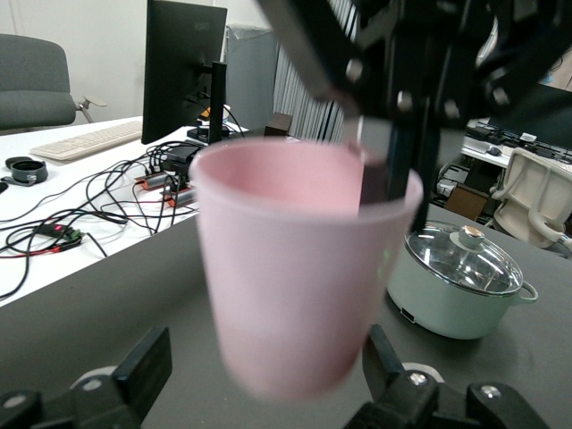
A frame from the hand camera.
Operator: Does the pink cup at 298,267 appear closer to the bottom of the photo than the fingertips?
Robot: No
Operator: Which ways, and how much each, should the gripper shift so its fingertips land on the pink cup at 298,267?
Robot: Right by 1.3 cm, up by 5.4 cm, back by 6.1 cm
